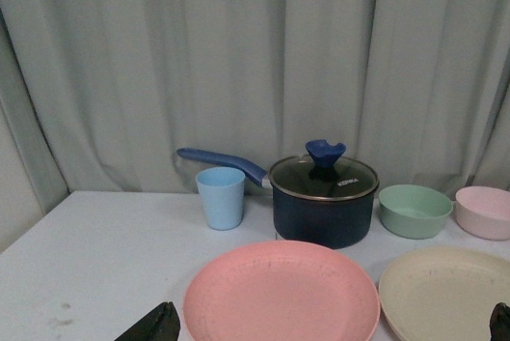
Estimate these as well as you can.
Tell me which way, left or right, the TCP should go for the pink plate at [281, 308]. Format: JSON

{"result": "left"}

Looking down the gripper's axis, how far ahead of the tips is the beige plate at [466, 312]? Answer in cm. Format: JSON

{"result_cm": 26.9}

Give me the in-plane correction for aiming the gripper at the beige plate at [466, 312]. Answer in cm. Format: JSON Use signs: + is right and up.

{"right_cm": 20.3, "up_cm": -25.2}

